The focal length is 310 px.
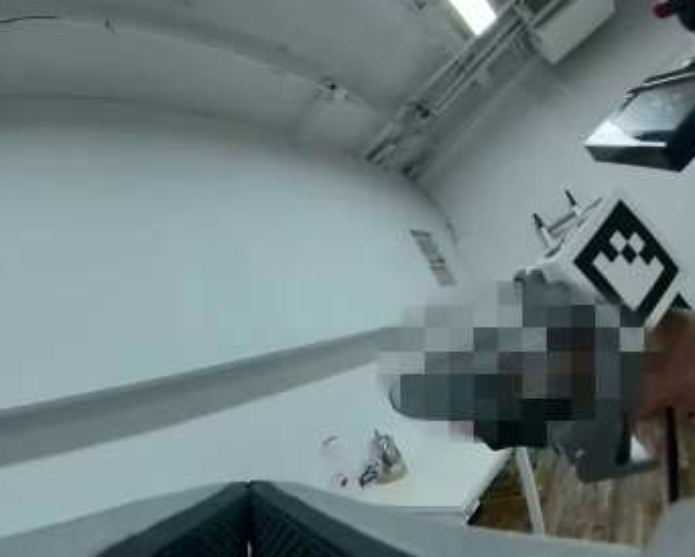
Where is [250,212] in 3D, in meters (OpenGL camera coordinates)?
(-0.458, 0.338, -1.472)

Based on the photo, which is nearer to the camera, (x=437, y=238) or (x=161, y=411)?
(x=161, y=411)

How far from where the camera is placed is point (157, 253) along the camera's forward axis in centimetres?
101.4

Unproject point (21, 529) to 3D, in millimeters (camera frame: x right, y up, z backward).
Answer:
(-883, -698, -349)

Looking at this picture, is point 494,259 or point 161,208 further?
point 494,259

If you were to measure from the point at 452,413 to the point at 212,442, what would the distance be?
1031 mm

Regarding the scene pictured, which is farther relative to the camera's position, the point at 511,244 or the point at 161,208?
the point at 511,244

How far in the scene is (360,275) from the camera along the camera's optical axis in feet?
5.831

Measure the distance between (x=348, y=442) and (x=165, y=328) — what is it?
969 mm

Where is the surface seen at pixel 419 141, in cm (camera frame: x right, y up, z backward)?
(71.3, 129.3, -298.7)

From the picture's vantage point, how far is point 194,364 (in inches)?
34.57

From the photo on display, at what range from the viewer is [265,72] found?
1.733 m

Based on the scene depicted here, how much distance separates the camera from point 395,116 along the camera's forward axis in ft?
8.318

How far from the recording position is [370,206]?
7.731ft

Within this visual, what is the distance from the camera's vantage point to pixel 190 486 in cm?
77.5

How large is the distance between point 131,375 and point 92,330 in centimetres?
19.5

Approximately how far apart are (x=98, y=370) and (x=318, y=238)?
127.1cm

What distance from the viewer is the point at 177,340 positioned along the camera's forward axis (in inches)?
34.90

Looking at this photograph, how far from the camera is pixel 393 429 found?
1543mm

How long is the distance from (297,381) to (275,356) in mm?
203

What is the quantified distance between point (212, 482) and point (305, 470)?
0.409 m

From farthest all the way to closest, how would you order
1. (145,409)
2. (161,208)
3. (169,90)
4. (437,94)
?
1. (437,94)
2. (169,90)
3. (161,208)
4. (145,409)

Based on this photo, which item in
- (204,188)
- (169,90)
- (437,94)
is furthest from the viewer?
(437,94)
